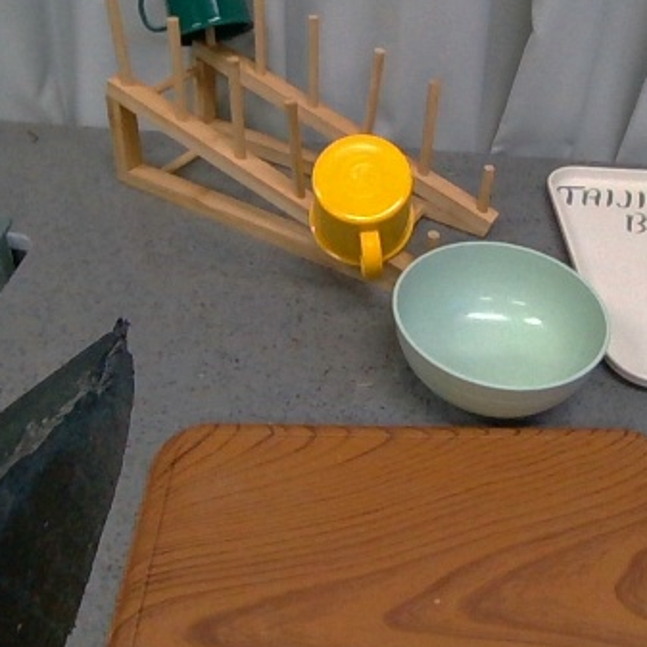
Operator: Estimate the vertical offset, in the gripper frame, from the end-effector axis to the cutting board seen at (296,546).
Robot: Down 0.270 metres
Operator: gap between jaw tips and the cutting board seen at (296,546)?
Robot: About 0.326 metres
